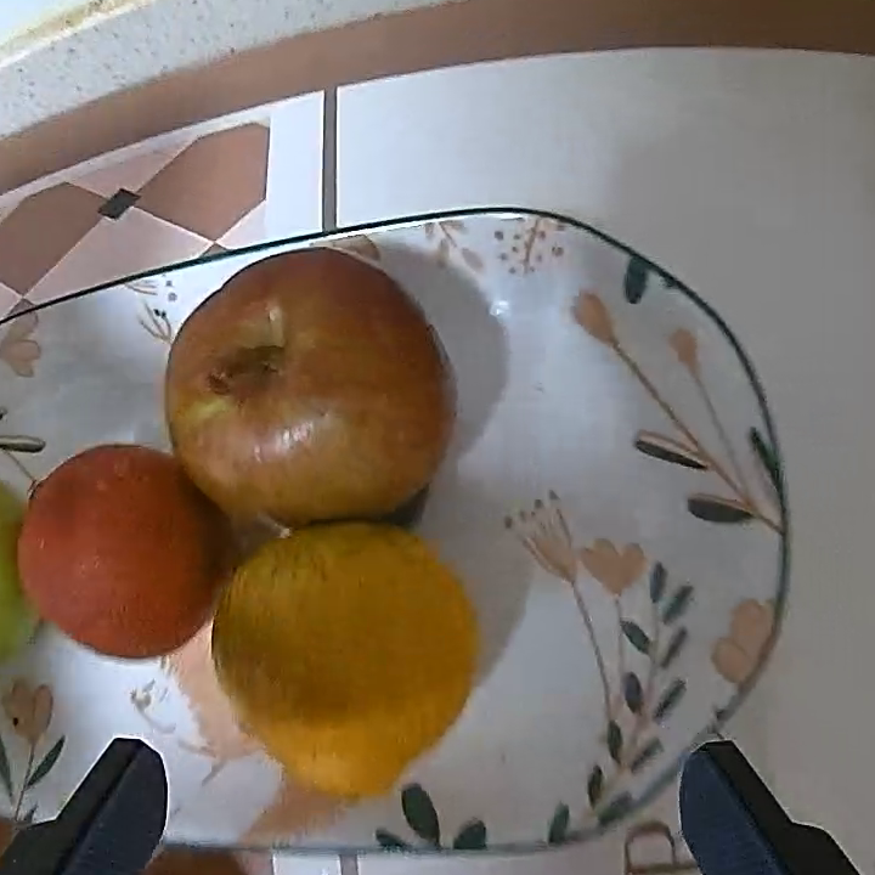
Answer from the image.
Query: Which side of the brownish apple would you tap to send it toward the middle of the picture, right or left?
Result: left
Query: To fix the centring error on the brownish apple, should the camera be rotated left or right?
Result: left
